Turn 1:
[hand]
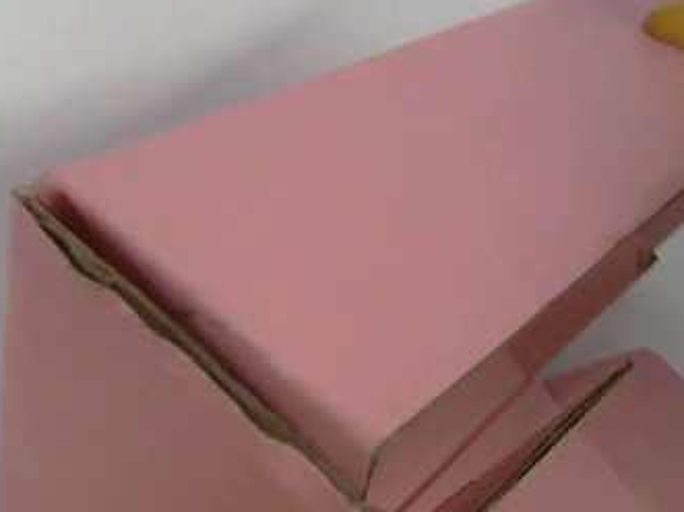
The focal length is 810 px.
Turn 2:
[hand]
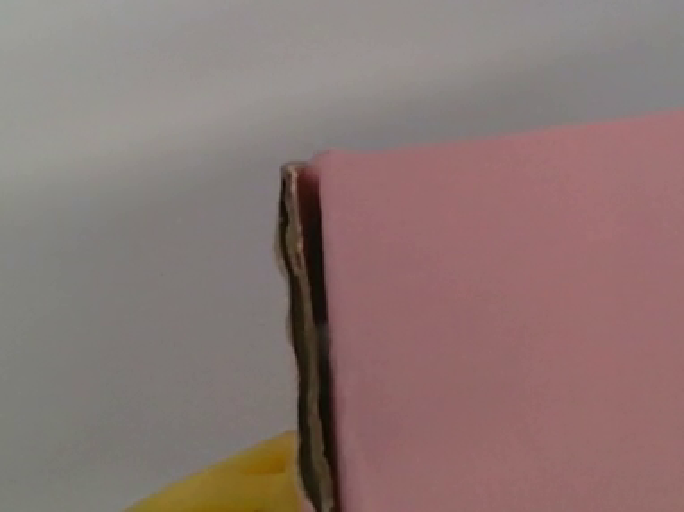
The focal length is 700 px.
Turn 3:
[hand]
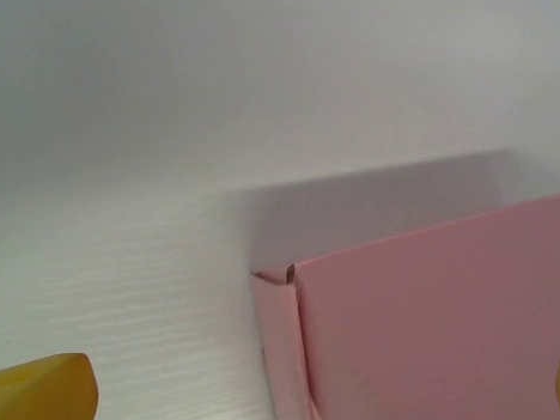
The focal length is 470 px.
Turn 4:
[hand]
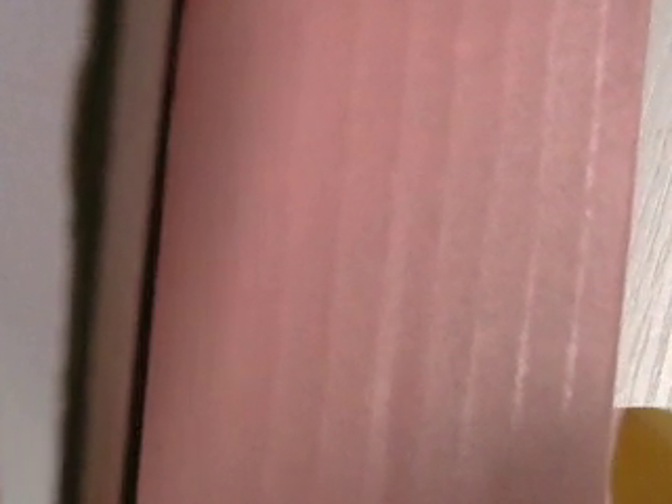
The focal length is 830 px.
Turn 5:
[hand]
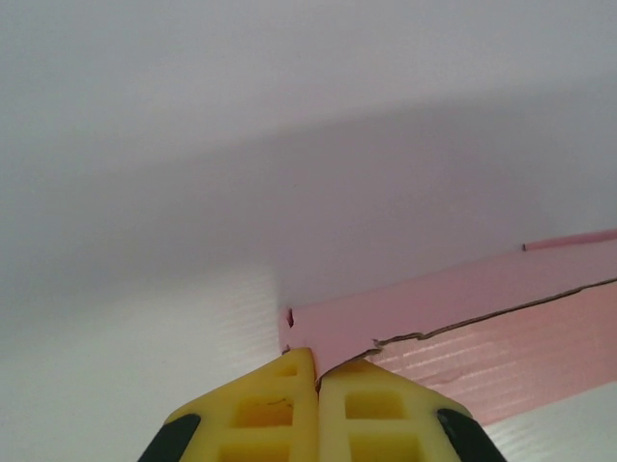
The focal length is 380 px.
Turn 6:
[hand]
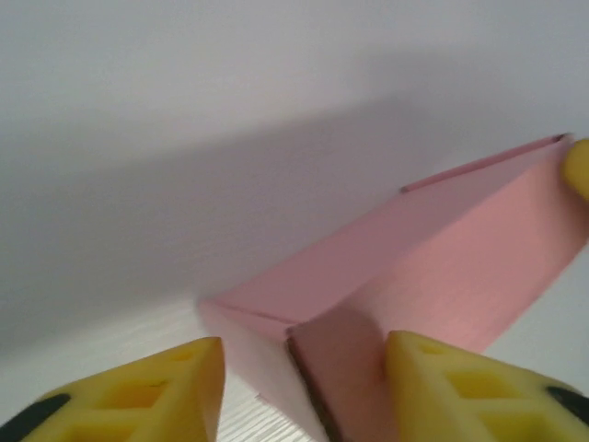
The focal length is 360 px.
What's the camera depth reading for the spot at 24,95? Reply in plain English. Roughly 155mm.
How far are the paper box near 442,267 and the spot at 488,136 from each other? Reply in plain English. My estimate is 219mm.
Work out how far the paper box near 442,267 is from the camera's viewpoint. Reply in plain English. Depth: 118mm.
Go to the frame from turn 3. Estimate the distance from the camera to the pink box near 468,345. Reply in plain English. It's about 146mm away.
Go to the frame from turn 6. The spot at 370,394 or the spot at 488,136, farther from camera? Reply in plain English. Farther: the spot at 488,136
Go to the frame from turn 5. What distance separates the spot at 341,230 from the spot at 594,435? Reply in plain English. About 183mm, straight-line.
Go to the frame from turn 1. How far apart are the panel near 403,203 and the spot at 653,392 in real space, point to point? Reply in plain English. My estimate is 193mm.
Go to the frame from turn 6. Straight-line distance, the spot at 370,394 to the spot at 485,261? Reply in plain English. Looks like 67mm.
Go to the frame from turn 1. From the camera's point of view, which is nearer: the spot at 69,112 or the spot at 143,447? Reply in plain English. The spot at 143,447 is closer to the camera.
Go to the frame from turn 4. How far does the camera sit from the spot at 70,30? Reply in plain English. Depth: 164mm.
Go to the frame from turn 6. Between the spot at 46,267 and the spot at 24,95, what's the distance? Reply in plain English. Best guess: 76mm.
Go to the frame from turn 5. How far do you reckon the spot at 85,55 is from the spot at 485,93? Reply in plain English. approx 247mm
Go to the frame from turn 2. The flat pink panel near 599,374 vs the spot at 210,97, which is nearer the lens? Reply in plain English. Looks like the flat pink panel near 599,374.
